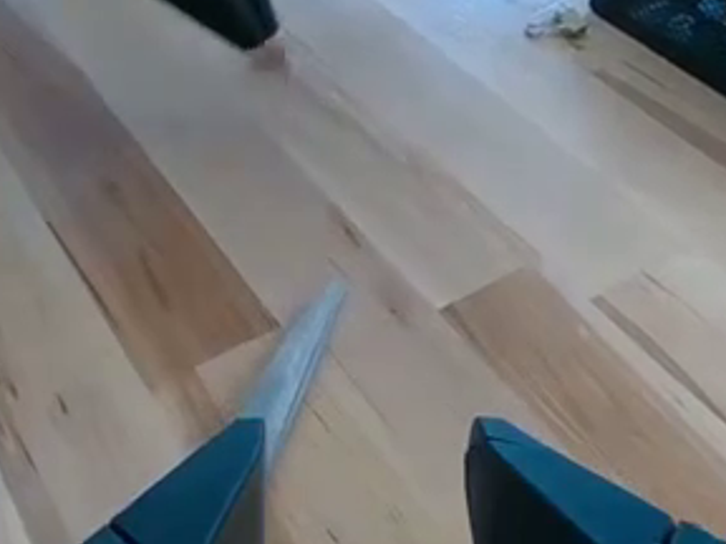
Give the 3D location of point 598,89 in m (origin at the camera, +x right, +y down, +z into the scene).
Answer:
(0.094, -0.073, 0.342)

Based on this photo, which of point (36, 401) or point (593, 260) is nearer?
point (36, 401)

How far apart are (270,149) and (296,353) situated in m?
0.095

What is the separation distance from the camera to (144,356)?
23.2 cm

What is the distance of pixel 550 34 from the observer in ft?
1.210

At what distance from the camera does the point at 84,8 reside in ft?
1.174

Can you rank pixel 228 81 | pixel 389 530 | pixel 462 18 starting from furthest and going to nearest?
pixel 462 18 → pixel 228 81 → pixel 389 530

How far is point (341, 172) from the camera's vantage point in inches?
11.58

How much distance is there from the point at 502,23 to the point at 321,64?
87mm

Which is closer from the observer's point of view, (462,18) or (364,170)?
(364,170)

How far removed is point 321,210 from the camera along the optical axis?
0.280m

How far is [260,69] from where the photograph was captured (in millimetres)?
335

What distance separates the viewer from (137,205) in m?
0.275

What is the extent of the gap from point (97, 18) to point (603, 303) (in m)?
0.241

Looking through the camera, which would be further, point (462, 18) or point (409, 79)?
point (462, 18)

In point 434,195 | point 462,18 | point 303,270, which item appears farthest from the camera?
point 462,18

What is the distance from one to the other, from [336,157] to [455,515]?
0.142 metres

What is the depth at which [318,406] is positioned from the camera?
22.5 centimetres

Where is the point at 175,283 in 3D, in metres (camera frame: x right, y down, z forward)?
(-0.058, 0.004, 0.252)

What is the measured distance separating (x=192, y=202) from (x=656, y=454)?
6.43 inches

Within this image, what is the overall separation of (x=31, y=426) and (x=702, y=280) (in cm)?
20.8

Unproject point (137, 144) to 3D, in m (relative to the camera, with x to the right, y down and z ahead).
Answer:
(-0.082, -0.046, 0.297)

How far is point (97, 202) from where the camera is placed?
274 millimetres
